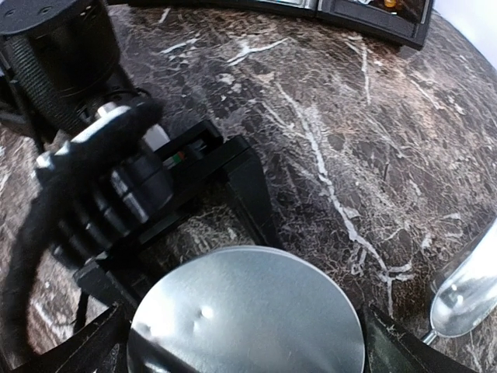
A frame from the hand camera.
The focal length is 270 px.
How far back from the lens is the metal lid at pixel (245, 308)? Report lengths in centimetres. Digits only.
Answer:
8.4
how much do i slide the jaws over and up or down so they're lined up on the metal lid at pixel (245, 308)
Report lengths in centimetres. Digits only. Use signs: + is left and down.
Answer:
(-0.1, -1.3)
